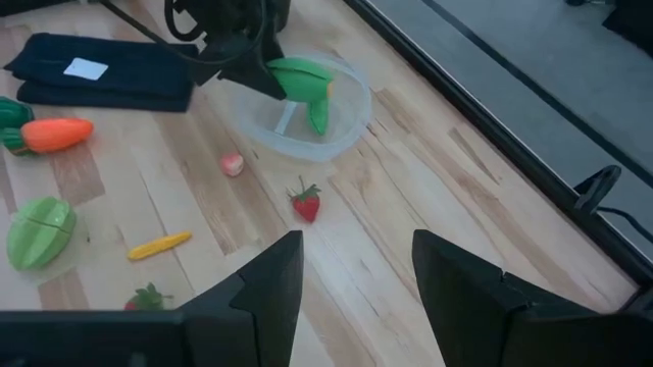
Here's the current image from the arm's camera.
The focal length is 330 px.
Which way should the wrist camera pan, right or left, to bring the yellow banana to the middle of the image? left
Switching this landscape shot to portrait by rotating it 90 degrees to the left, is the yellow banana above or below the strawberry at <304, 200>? below
